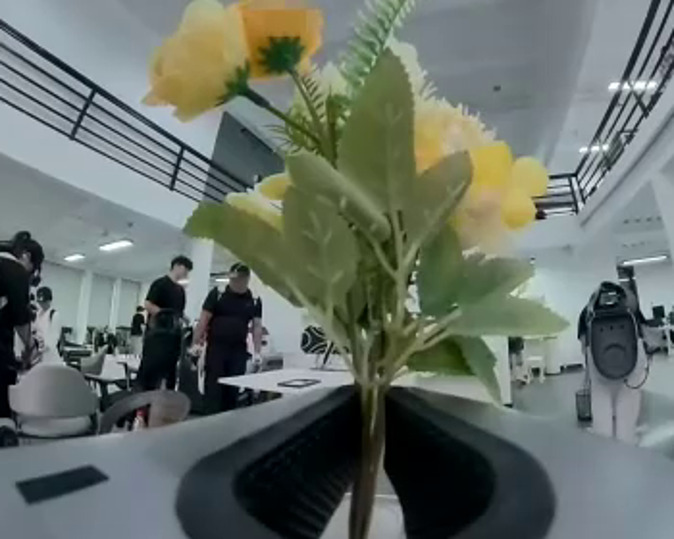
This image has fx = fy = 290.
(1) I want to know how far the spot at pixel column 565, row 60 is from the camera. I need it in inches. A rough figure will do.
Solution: Approximately 112 inches.
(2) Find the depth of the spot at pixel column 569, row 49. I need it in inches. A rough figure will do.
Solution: I'd say 104 inches.
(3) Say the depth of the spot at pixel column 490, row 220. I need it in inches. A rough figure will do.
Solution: 4 inches, roughly.
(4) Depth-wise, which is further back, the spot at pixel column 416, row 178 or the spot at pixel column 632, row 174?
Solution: The spot at pixel column 632, row 174, I'd say.
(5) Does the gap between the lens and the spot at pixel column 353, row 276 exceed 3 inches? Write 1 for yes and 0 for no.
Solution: 1
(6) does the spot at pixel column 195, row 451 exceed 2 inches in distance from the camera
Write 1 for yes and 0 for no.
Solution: 1
